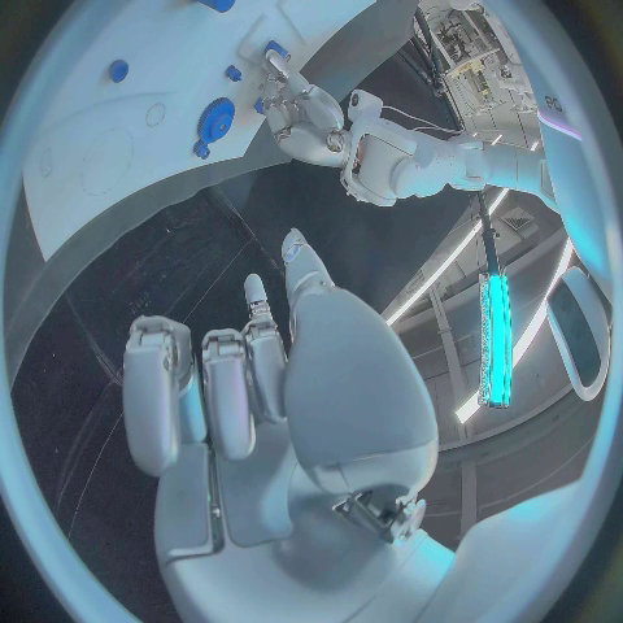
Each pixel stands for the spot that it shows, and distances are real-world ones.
The point at x=427, y=332 and the point at x=441, y=227 are 194.8 centimetres apart.
The distance from the camera to the point at x=208, y=181 is 30.5 centimetres.
Comparing the point at x=441, y=227 and the point at x=427, y=332, the more distant object is the point at x=427, y=332.
In camera coordinates, the point at x=187, y=273 has a depth of 69.4 centimetres.
The point at x=440, y=204 appears at a camera distance of 103.2 centimetres.
The z-distance from the camera to the point at x=448, y=199 is 100.8 centimetres.
